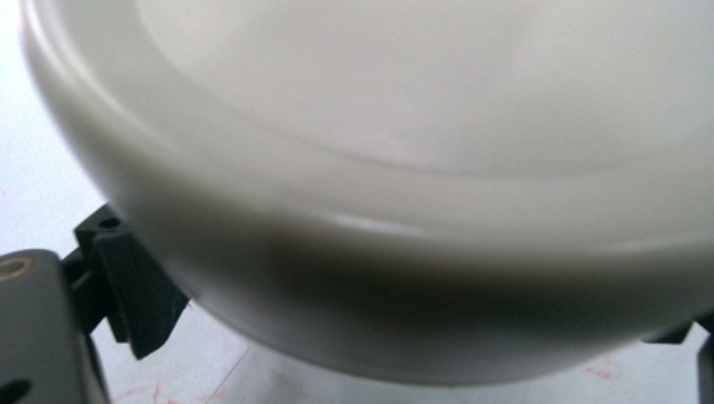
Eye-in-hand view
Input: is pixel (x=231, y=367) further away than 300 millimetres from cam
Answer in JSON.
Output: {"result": false}
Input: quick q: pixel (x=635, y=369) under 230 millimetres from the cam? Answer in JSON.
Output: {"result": true}
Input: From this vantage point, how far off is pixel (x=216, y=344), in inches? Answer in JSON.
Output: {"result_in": 5.3}
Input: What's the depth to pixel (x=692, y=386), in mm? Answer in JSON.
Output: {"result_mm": 134}
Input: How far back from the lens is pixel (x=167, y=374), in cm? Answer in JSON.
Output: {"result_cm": 12.8}
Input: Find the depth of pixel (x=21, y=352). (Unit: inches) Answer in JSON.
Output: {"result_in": 2.0}
